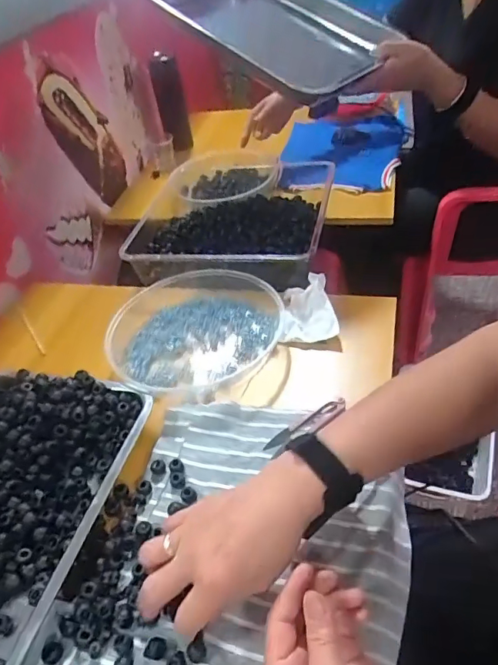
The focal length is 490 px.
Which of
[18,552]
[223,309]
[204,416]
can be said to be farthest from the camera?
[223,309]

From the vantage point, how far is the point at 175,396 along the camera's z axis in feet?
1.839

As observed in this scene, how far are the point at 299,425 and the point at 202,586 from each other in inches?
8.63

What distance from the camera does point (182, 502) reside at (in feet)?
1.566

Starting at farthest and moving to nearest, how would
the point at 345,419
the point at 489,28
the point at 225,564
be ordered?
the point at 489,28 → the point at 345,419 → the point at 225,564

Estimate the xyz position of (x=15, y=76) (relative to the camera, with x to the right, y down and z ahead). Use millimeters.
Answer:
(-365, -400, 775)

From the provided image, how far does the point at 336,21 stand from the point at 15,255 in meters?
0.646

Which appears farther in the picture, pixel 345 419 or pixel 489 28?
pixel 489 28

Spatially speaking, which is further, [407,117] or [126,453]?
[407,117]

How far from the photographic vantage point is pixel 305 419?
0.532 m

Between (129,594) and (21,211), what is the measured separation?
2.098 feet

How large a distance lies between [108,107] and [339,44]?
0.535 m

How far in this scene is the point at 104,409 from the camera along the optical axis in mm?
536

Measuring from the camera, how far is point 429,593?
44.5 centimetres

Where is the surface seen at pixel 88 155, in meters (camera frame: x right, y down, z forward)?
(-0.319, -0.354, 0.985)

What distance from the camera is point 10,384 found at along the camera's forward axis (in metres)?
0.590

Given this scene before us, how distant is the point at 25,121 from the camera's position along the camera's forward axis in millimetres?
814

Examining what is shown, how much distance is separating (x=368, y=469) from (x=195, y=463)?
19.8cm

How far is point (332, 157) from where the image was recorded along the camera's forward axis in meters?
1.171

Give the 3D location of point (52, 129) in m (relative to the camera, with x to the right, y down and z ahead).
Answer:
(-0.354, -0.365, 0.891)

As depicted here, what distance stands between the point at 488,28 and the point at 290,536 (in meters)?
0.813

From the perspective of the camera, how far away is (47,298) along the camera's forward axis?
78.8 cm
